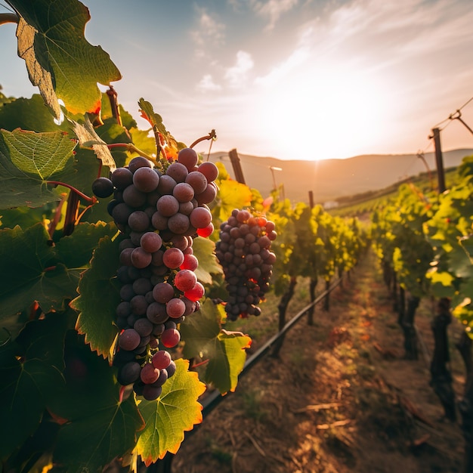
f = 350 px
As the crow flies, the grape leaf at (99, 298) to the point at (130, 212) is 8 cm.
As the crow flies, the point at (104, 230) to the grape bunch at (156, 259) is 7 cm.
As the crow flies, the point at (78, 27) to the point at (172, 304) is 24 cm.
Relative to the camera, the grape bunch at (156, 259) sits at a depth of 29 cm.
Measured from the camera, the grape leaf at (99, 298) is 30 cm away.
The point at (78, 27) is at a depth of 30 cm.
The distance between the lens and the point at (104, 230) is 33 cm.
